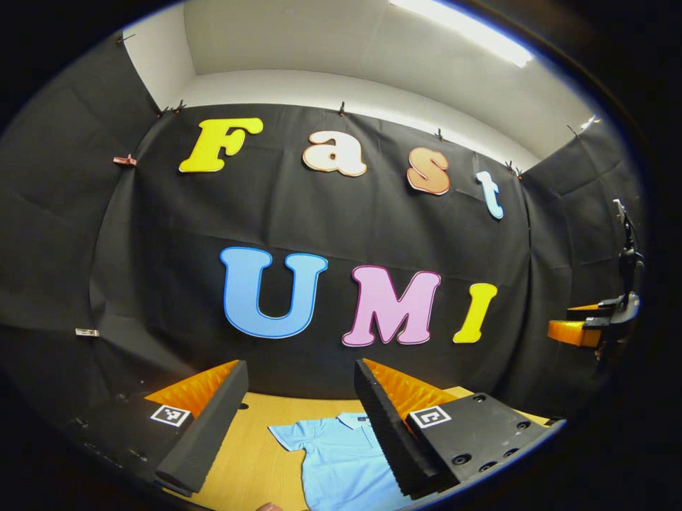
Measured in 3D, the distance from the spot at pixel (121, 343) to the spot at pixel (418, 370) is 111 centimetres.
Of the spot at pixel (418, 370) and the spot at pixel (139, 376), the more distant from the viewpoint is the spot at pixel (418, 370).
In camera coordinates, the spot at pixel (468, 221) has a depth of 85 centimetres.
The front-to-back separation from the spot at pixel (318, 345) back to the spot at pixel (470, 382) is 13 centimetres.
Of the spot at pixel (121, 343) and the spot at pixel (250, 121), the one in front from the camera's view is the spot at pixel (121, 343).
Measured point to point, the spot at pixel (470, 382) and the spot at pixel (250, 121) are 168 centimetres apart.
